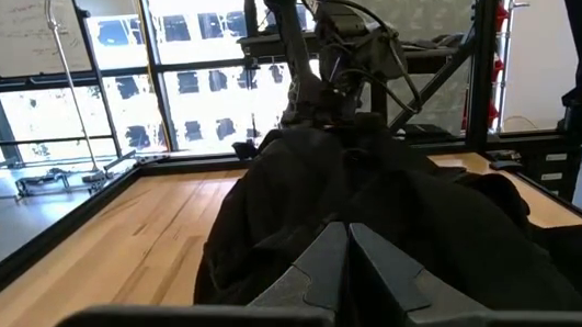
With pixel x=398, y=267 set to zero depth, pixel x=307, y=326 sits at -0.037 meters.
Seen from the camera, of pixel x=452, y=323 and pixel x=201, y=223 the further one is pixel x=201, y=223.
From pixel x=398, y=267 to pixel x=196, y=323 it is 0.048 meters.
